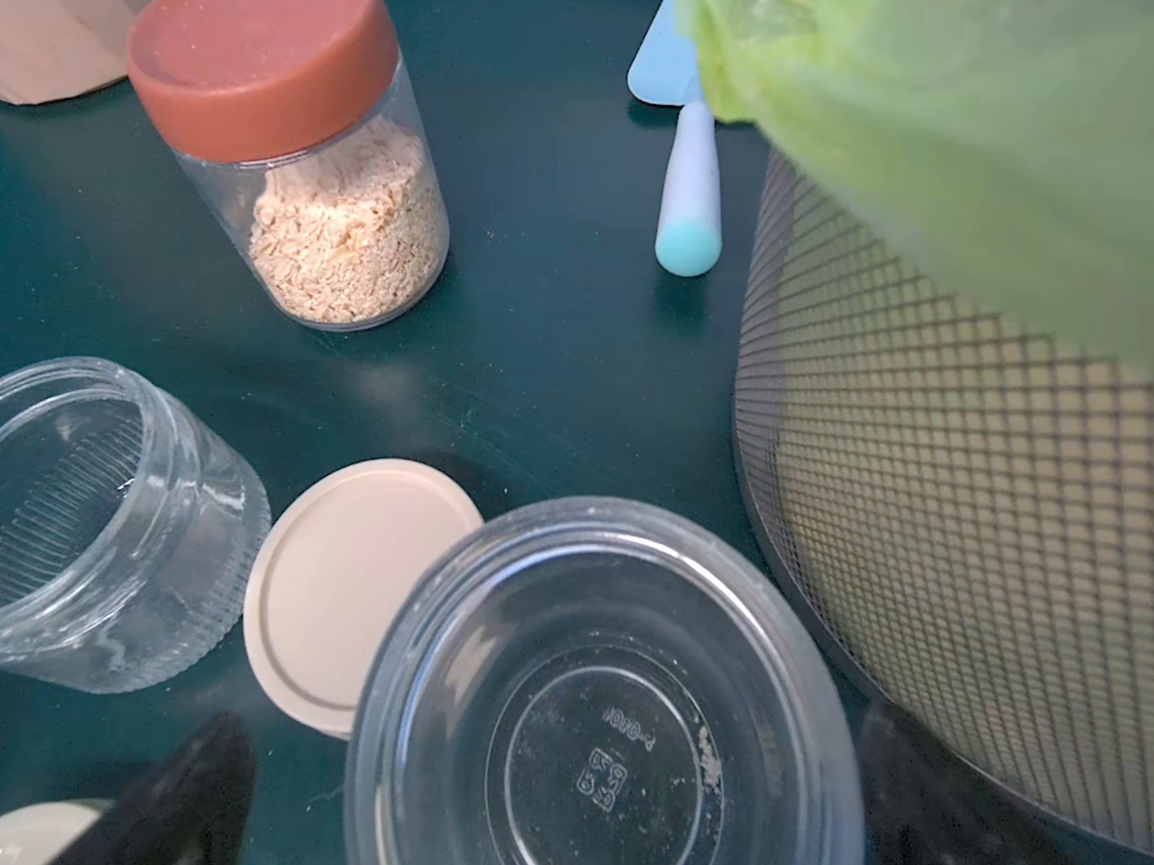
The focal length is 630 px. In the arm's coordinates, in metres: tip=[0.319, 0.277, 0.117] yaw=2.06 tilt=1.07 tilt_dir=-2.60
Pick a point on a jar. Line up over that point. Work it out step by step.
Jar: pixel (267, 73)
Spot straight below the gripper: (574, 802)
Gap right in the picture ≈ -0.079 m
Gap up in the picture ≈ 0.160 m
Picture right, in the arm's axes = (cos(yaw), sin(yaw)) = (cos(2.06), sin(2.06)) = (-0.470, 0.883)
Picture up, in the arm's axes = (-sin(yaw), cos(yaw)) = (-0.883, -0.470)
Move = gap right × picture right + gap up × picture up = -0.079 × (-0.470, 0.883) + 0.160 × (-0.883, -0.470) = (-0.104, -0.145) m
Goal = tip + move = (0.319, 0.277) + (-0.104, -0.145) = (0.215, 0.132) m
Length of the move = √((-0.104)² + (-0.145)²) = 0.178 m
Lined up to begin with (within 0.02 m)? 0.178 ≥ 0.02, so no
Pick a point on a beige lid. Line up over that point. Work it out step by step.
Beige lid: pixel (347, 554)
Spot straight below the gripper: (574, 802)
Gap right in the picture ≈ -0.073 m
Gap up in the picture ≈ 0.065 m
Picture right, in the arm's axes = (cos(yaw), sin(yaw)) = (cos(2.06), sin(2.06)) = (-0.470, 0.883)
Picture up, in the arm's axes = (-sin(yaw), cos(yaw)) = (-0.883, -0.470)
Move = gap right × picture right + gap up × picture up = -0.073 × (-0.470, 0.883) + 0.065 × (-0.883, -0.470) = (-0.023, -0.095) m
Goal = tip + move = (0.319, 0.277) + (-0.023, -0.095) = (0.296, 0.182) m
Length of the move = √((-0.023)² + (-0.095)²) = 0.098 m
Lined up to begin with (within 0.02 m)? 0.098 ≥ 0.02, so no
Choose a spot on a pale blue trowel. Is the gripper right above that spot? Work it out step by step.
Pale blue trowel: pixel (664, 69)
Spot straight below the gripper: (574, 802)
Gap right in the picture ≈ 0.056 m
Gap up in the picture ≈ 0.312 m
Picture right, in the arm's axes = (cos(yaw), sin(yaw)) = (cos(2.06), sin(2.06)) = (-0.470, 0.883)
Picture up, in the arm's axes = (-sin(yaw), cos(yaw)) = (-0.883, -0.470)
Move = gap right × picture right + gap up × picture up = 0.056 × (-0.470, 0.883) + 0.312 × (-0.883, -0.470) = (-0.302, -0.097) m
Goal = tip + move = (0.319, 0.277) + (-0.302, -0.097) = (0.017, 0.180) m
Length of the move = √((-0.302)² + (-0.097)²) = 0.317 m
Lined up (within 0.02 m)? 0.317 ≥ 0.02, so no
